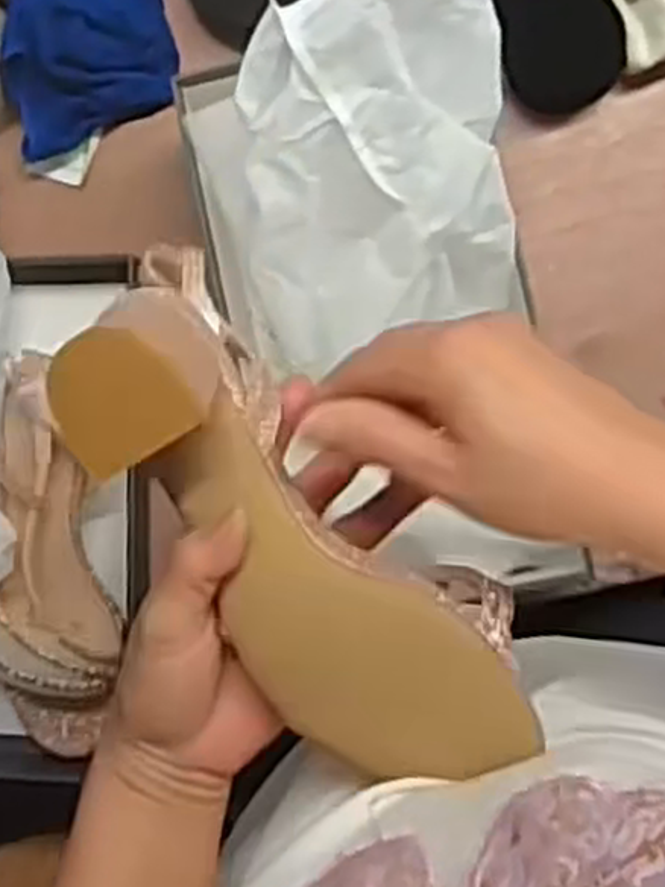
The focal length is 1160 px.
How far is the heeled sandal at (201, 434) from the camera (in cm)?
43.7
